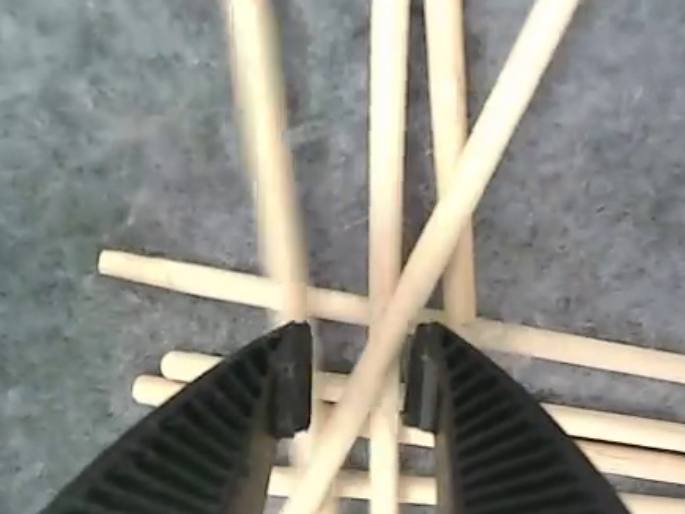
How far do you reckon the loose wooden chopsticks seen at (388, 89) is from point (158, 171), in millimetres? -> 46 millimetres
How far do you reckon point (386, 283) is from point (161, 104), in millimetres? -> 55 millimetres
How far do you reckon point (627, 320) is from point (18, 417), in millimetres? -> 132 millimetres
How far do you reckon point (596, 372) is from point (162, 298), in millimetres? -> 92 millimetres
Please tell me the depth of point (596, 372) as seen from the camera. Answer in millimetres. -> 154 millimetres
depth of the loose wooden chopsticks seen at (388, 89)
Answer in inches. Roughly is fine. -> 5 inches
